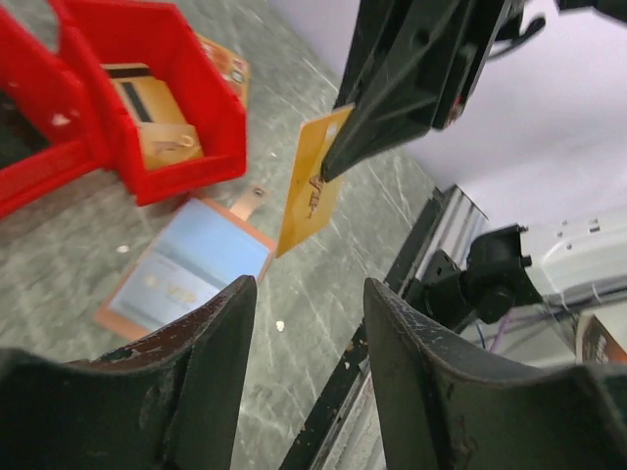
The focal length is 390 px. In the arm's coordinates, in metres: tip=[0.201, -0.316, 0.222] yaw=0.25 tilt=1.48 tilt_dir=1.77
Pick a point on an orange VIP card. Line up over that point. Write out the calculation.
Orange VIP card: pixel (312, 198)
Where the gripper would land: (170, 388)
Gap right in the image ≈ 0.014 m
Gap up in the image ≈ 0.070 m
Image right, in the arm's axes = (cos(yaw), sin(yaw)) = (cos(0.25), sin(0.25)) = (0.969, 0.247)
Image up, in the arm's axes = (-sin(yaw), cos(yaw)) = (-0.247, 0.969)
Move = gap right × image right + gap up × image up = 0.014 × (0.969, 0.247) + 0.070 × (-0.247, 0.969) = (-0.004, 0.071) m
New position = tip + move = (0.201, -0.316) + (-0.004, 0.071) = (0.197, -0.245) m
Length of the move = √((-0.004)² + 0.071²) = 0.071 m
Lined up to begin with (within 0.02 m)? 0.071 ≥ 0.02, so no
